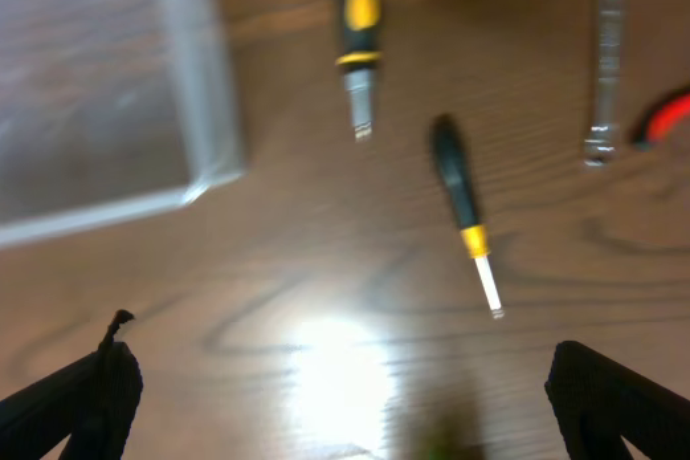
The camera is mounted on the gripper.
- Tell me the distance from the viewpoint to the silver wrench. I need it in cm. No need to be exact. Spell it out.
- Thirty centimetres.
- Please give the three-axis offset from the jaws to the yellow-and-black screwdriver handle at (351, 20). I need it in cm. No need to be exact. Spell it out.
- Right by one centimetre / up by seven centimetres / forward by twenty-five centimetres.
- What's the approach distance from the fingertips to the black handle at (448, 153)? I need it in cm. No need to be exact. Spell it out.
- Twenty-three centimetres.
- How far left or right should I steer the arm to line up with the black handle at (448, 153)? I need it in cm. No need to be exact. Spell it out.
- Right by eight centimetres.
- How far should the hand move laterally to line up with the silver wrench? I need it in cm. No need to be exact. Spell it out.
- Right by eighteen centimetres.
